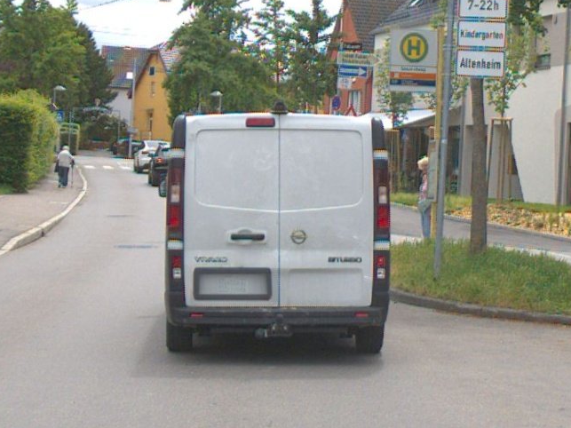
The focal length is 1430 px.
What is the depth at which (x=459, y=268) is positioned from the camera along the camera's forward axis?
1681 centimetres

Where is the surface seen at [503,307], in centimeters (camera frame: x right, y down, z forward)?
(234, 95, 1531)

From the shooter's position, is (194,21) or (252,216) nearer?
(252,216)

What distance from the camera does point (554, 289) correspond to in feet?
51.6

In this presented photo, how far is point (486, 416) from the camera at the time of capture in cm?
907

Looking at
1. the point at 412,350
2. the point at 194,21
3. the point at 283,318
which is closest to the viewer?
the point at 283,318

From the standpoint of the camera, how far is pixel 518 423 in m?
8.88

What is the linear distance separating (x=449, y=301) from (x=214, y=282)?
17.6 ft

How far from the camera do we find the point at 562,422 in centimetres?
895

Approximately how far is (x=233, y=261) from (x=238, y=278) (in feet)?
0.45

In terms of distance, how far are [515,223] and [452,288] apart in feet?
74.5

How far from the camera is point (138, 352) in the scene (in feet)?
39.6

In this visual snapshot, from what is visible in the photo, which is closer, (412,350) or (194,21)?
(412,350)

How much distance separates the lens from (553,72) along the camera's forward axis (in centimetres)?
4802

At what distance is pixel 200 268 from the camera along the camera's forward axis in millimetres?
11111

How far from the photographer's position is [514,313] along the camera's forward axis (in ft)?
49.8

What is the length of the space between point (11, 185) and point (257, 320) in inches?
1334

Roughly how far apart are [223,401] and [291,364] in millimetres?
1703

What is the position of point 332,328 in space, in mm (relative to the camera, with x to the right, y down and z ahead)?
(370, 847, 11149)

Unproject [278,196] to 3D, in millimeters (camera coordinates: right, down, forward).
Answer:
(-54, -126, 11106)

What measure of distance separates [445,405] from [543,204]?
31180 mm

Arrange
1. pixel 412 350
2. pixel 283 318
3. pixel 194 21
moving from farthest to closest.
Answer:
1. pixel 194 21
2. pixel 412 350
3. pixel 283 318

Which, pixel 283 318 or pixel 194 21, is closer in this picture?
pixel 283 318
